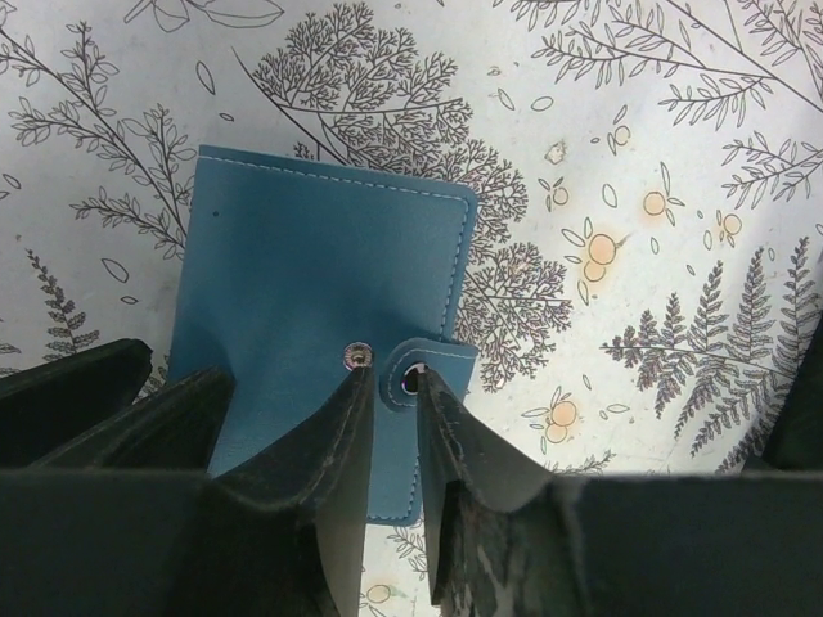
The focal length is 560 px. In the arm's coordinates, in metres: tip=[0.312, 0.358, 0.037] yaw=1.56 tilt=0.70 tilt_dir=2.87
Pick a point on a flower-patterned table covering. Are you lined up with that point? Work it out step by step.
Flower-patterned table covering: pixel (674, 135)
Where the gripper would land, going straight down: (388, 373)
Error right in the picture ≈ 0.103 m
Error up in the picture ≈ 0.069 m
Picture right, in the arm's axes = (cos(yaw), sin(yaw)) = (cos(1.56), sin(1.56)) = (0.011, 1.000)
Picture up, in the arm's axes = (-sin(yaw), cos(yaw)) = (-1.000, 0.011)
Move = error right × picture right + error up × picture up = 0.103 × (0.011, 1.000) + 0.069 × (-1.000, 0.011) = (-0.068, 0.104) m
New position = tip + move = (0.312, 0.358) + (-0.068, 0.104) = (0.244, 0.462) m
Distance to move = √((-0.068)² + 0.104²) = 0.124 m
Lined up (within 0.02 m)? 0.124 ≥ 0.02, so no
